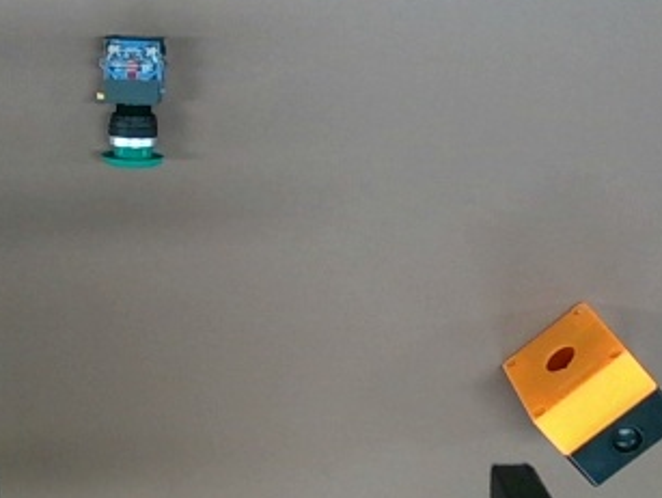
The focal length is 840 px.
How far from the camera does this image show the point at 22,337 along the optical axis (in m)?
0.56

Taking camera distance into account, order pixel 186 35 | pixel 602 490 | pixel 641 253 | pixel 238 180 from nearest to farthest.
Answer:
pixel 186 35 < pixel 238 180 < pixel 641 253 < pixel 602 490

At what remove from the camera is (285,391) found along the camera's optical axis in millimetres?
586

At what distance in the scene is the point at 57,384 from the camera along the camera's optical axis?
572mm

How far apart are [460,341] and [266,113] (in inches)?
8.11

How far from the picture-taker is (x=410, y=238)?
0.55 meters

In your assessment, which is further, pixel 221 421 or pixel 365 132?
pixel 221 421

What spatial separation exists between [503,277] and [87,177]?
280 mm

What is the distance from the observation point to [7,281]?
544 millimetres

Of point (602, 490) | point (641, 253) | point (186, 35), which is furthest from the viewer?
point (602, 490)

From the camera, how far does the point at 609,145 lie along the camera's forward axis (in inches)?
21.19

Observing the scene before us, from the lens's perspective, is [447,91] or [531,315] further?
[531,315]

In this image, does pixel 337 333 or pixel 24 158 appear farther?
pixel 337 333

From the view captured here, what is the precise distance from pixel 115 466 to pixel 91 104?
25.9 centimetres

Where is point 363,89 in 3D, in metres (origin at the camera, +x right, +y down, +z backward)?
(0.020, -0.099, -0.515)

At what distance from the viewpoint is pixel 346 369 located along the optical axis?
0.58 metres

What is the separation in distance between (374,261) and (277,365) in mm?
99

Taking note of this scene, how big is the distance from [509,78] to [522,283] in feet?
0.46

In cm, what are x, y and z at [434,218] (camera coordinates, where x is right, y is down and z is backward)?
(6.7, -2.0, -54.8)

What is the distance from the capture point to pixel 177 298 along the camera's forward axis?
0.56 m

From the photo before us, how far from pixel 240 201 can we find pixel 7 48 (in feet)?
0.56

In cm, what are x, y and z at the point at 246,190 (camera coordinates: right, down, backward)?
(-5.4, -3.8, -53.3)

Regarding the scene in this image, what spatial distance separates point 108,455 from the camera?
23.40 inches
